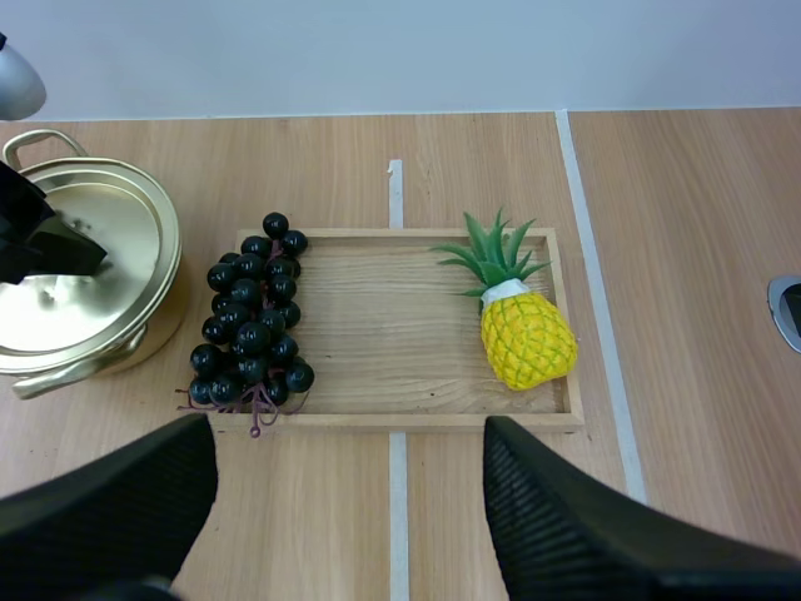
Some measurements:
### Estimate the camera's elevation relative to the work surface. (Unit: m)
0.36 m

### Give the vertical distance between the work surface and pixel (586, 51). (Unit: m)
0.06 m

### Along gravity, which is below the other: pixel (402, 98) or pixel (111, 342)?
Pixel (402, 98)

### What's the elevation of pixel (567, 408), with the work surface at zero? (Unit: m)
0.02 m

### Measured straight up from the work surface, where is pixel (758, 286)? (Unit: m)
0.00 m

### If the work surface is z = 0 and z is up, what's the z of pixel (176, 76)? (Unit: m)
0.05 m

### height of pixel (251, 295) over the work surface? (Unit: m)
0.06 m

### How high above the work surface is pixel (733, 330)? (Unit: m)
0.00 m

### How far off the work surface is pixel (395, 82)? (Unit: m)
0.04 m

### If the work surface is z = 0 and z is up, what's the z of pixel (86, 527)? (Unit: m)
0.28 m

